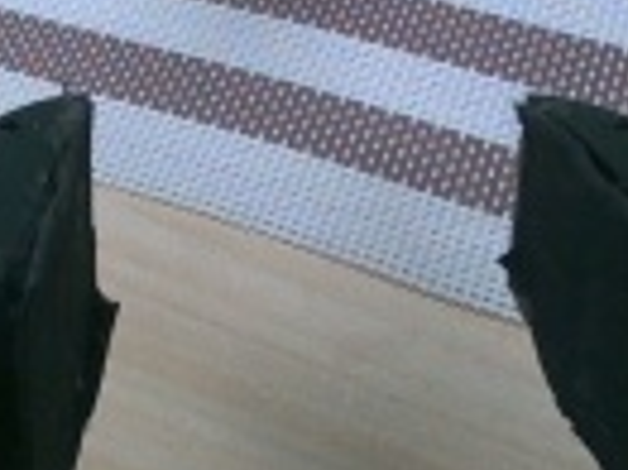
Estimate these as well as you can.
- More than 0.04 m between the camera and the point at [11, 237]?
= Yes
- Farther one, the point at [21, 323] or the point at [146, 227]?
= point at [146, 227]
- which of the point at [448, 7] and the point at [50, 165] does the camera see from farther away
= point at [448, 7]
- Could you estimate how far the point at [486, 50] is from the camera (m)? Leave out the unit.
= 0.166
